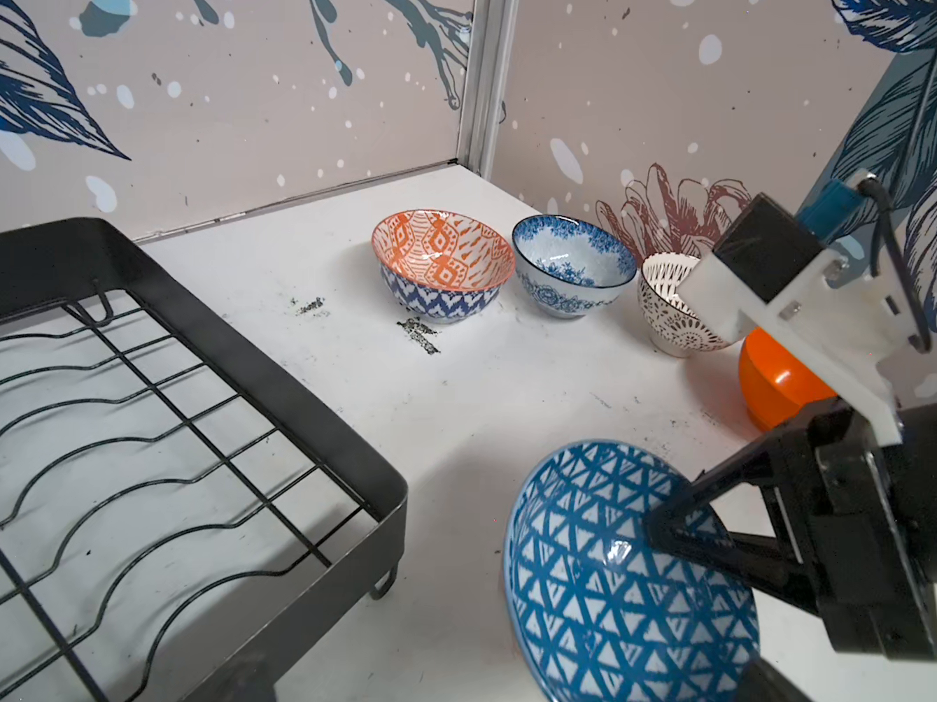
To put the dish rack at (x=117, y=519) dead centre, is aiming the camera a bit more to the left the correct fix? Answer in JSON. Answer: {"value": "yes"}
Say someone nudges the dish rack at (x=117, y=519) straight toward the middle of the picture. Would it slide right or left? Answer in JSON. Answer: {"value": "right"}
